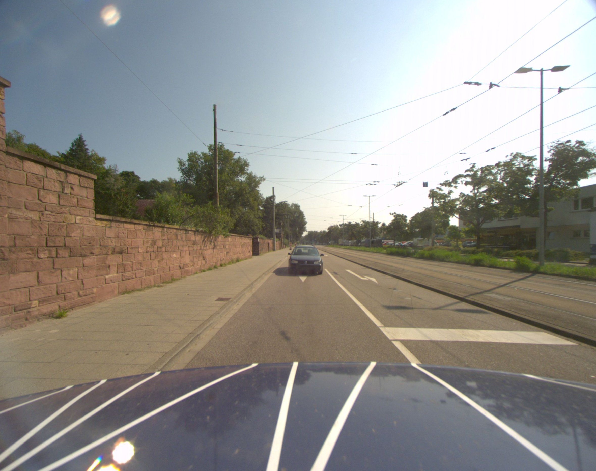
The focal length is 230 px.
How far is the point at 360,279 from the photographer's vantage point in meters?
10.8

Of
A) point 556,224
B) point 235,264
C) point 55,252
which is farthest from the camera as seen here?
point 556,224

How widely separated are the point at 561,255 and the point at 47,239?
30472mm

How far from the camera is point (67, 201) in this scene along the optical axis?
14.7ft

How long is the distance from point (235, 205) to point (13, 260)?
47.1 meters

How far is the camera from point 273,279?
1044cm

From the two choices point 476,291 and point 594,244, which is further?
point 594,244

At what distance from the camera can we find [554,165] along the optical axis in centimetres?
2064

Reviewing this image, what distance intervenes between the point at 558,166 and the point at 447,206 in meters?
10.3

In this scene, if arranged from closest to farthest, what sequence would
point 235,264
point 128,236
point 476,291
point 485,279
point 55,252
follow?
point 55,252 < point 128,236 < point 476,291 < point 485,279 < point 235,264

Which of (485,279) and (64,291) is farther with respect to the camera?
(485,279)

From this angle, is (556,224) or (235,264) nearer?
(235,264)

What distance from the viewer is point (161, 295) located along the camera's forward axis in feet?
21.3

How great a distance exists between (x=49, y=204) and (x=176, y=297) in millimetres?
3287

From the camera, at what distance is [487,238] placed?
3902 cm

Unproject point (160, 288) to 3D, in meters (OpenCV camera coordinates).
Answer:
(-4.49, 1.72, 7.35)

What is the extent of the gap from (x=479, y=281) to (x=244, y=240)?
14775 mm

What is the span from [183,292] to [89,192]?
3.40 m

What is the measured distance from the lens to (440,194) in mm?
33573

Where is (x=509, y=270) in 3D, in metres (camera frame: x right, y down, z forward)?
(11.47, 1.91, 12.47)

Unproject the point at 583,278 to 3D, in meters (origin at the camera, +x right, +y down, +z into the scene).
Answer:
(11.45, 1.74, 9.27)

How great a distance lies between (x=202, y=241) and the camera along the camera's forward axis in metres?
10.6

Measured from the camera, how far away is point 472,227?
3566cm
